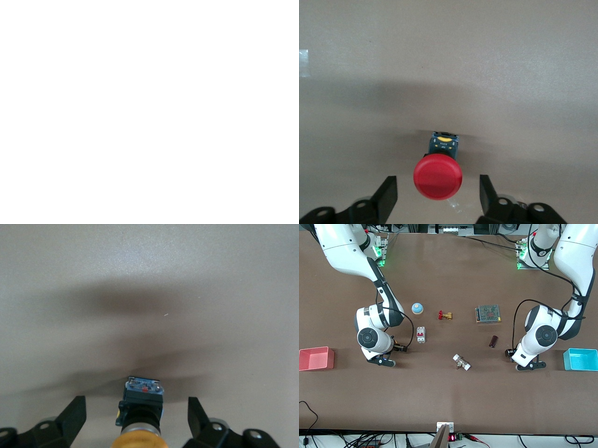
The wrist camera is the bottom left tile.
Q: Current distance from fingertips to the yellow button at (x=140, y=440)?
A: approximately 0.057 meters
